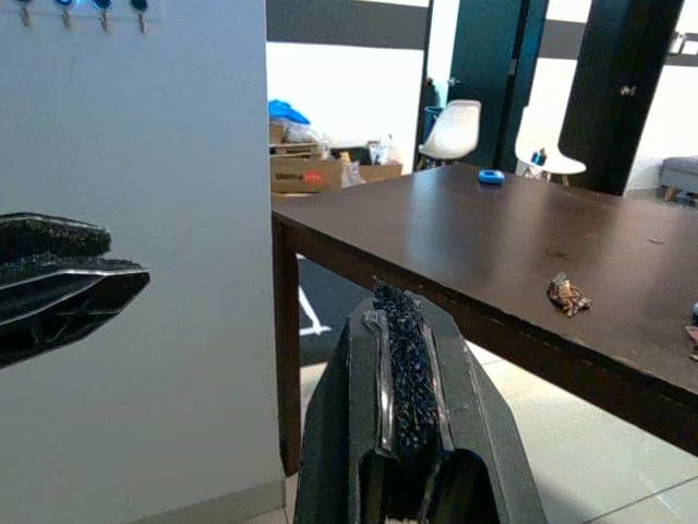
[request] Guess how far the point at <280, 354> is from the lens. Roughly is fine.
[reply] Roughly 0.92m.
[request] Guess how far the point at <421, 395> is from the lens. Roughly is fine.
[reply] Roughly 0.07m.
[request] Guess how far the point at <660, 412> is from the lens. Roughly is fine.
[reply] Roughly 0.41m.
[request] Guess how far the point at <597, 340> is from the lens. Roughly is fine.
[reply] Roughly 0.47m.
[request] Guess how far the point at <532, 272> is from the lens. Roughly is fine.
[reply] Roughly 0.62m.
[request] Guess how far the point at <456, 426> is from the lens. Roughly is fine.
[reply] Roughly 0.07m.
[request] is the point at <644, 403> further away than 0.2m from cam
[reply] Yes.
